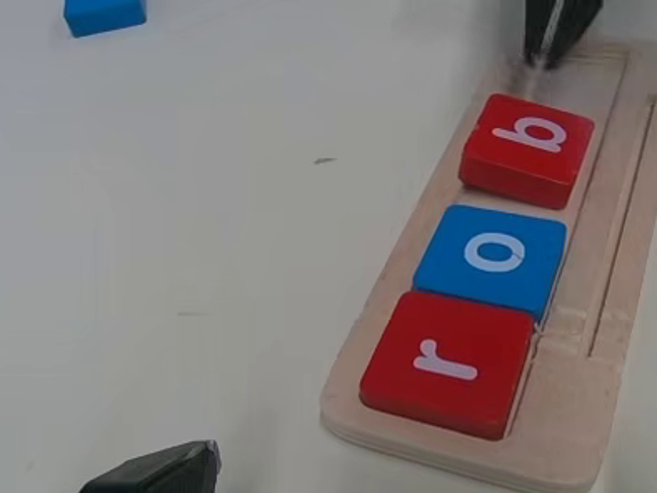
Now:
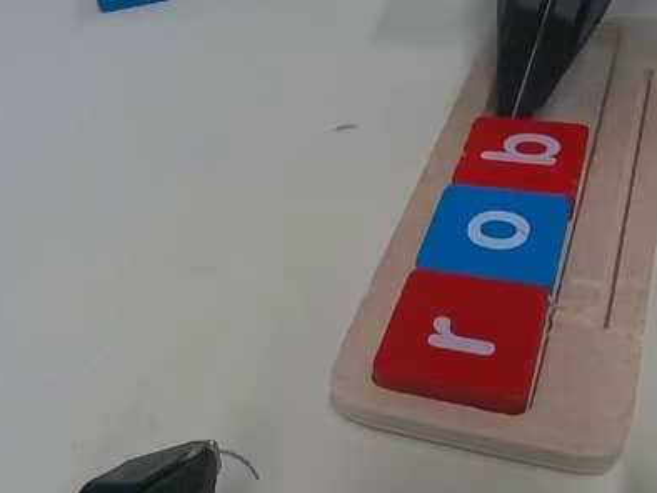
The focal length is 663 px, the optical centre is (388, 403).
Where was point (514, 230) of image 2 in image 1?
[509, 253]
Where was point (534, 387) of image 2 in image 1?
[514, 413]
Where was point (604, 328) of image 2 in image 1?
[587, 358]
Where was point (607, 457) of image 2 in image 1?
[581, 485]
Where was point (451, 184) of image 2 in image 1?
[452, 203]
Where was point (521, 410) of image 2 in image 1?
[500, 436]
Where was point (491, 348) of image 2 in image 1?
[473, 373]
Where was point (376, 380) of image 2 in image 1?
[363, 400]
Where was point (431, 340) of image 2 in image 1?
[416, 362]
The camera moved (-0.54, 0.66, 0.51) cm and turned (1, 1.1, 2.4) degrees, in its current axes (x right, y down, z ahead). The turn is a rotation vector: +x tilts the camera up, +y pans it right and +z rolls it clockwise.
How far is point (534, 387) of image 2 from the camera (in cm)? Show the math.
In image 1: (514, 413)
Lens distortion: small
Without the rotation = (514, 413) rotated by (-1, -1.1, -2.4) degrees = (501, 420)
Disparity in x = 501 − 534 = -33 px
Pixels from centre = 501 − 388 = 113 px
Depth = (focal length × move right − pixels from centre × move ahead) / disparity = (663 × (-0.54) − 113 × 0.51) / (-33) = (-358.02 − 57.63) / (-33) = -415.65 / (-33) = 12.6 cm
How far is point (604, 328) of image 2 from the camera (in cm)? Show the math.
In image 1: (587, 358)
Lens distortion: small
Without the rotation = (587, 358) rotated by (-1, -1.1, -2.4) degrees = (571, 362)
Disparity in y = 362 − 328 = 34 px
Pixels from centre = 362 − 403 = -41 px
Depth = (focal length × move down − pixels from centre × move ahead) / disparity = (663 × 0.66 − (-41) × 0.51) / 34 = (437.58 − (-20.91)) / 34 = 458.49 / 34 = 13.5 cm
